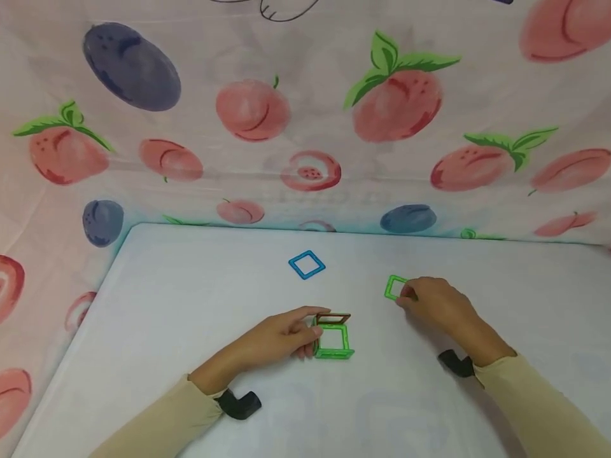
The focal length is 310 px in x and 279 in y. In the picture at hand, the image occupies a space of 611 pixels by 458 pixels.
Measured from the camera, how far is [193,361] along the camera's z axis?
1.672 feet

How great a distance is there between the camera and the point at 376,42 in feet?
1.053

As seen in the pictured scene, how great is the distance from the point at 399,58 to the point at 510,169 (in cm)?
26.9

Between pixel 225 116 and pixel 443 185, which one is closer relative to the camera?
pixel 225 116

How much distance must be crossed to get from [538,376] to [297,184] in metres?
0.421

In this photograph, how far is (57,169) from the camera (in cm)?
43.8

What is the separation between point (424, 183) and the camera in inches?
20.12

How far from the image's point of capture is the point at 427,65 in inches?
13.61

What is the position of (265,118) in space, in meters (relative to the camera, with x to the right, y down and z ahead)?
(-0.053, -0.160, 0.398)

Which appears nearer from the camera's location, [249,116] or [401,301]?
[249,116]

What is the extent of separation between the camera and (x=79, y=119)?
406 mm

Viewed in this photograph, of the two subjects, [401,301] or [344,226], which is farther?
[344,226]

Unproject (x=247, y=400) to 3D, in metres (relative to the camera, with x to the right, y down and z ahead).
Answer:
(-0.080, 0.262, 0.414)

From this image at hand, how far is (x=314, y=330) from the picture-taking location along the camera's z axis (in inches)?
17.78

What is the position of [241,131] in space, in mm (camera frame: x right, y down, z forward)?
(-89, -149, 416)

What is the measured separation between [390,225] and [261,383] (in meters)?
0.394

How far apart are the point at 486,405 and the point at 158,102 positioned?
644 mm

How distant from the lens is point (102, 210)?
0.545 meters

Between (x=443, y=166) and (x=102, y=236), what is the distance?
60.6 cm

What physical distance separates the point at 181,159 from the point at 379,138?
0.973 feet

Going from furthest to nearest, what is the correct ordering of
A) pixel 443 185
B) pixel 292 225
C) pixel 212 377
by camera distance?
pixel 292 225 > pixel 443 185 > pixel 212 377

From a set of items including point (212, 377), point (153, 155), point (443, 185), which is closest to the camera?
point (212, 377)

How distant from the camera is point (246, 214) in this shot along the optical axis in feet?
1.964
